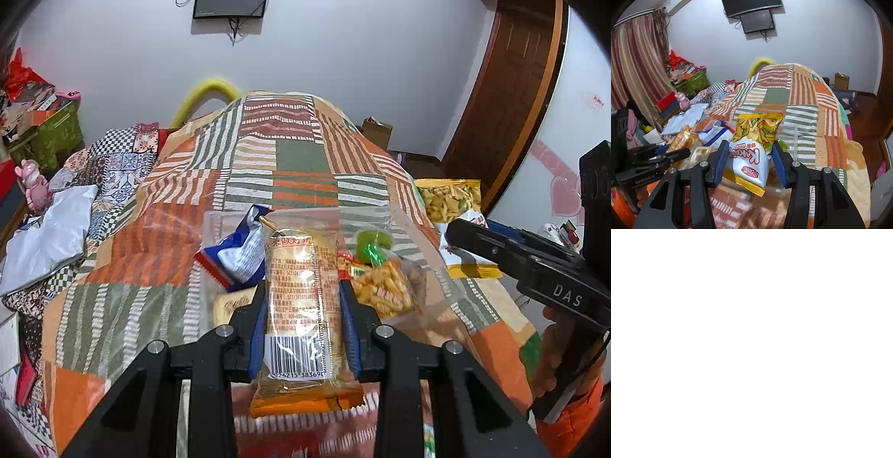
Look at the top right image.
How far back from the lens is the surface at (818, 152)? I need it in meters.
0.231 m.

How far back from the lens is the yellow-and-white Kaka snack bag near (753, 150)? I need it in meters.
0.103 m.

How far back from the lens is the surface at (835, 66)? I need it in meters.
1.049 m.

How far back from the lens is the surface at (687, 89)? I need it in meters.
1.418 m.

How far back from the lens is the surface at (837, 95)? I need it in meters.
0.987 m.

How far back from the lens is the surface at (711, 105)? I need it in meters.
1.003 m.

